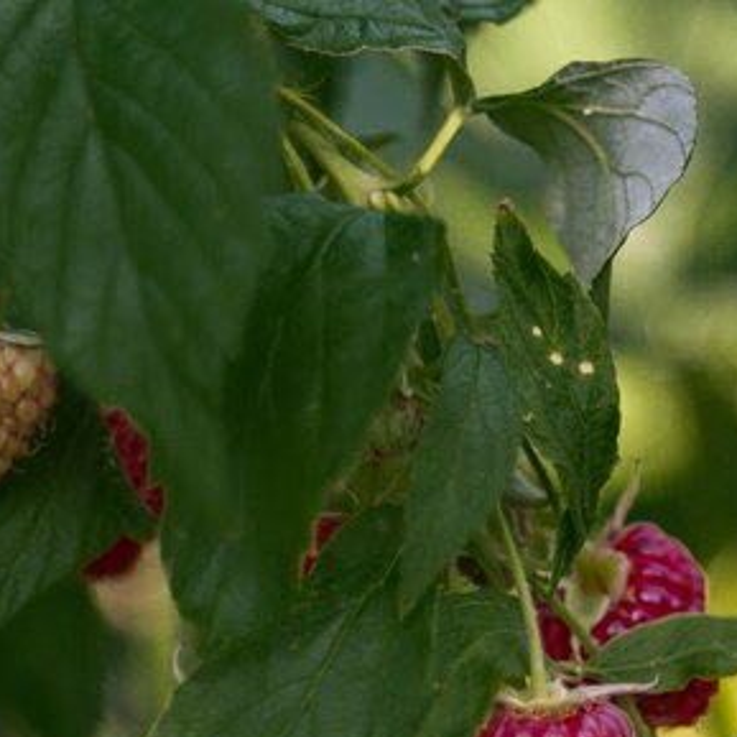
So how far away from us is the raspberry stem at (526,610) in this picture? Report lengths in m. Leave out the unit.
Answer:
0.397
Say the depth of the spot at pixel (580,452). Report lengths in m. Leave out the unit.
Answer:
0.404
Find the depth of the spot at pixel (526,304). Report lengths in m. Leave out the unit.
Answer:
0.396
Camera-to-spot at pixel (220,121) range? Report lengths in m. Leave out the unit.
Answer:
0.361
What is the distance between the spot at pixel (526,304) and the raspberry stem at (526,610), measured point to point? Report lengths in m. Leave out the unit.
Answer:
0.030
